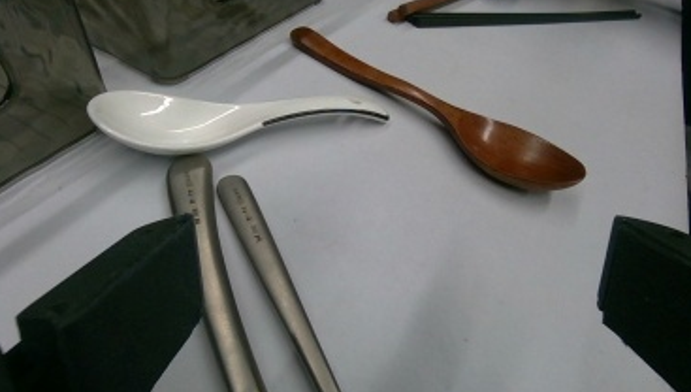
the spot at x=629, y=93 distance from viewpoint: 28.0 cm.
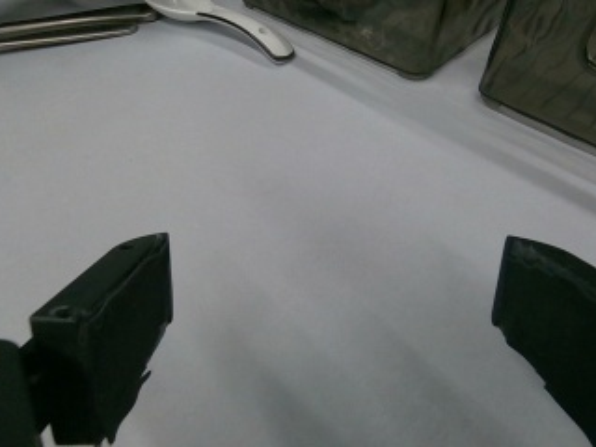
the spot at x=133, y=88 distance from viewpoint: 22.3 cm.
